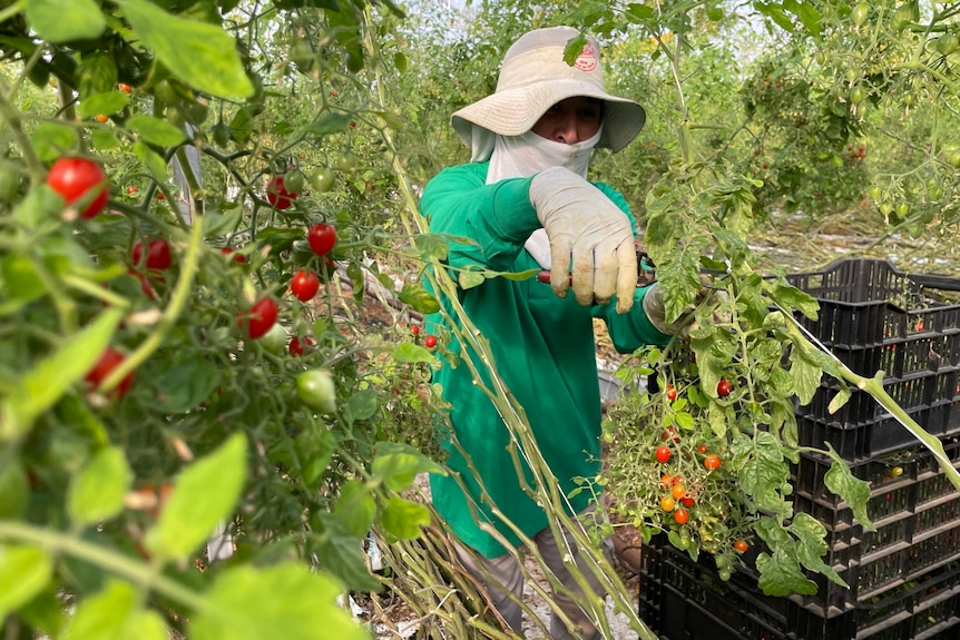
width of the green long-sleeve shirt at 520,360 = 0.42 m.
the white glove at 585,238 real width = 0.11 m.
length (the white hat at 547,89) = 0.35 m.
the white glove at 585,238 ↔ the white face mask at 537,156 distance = 0.57 m.
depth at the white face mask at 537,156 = 1.82 m.
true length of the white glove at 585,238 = 0.21 m.
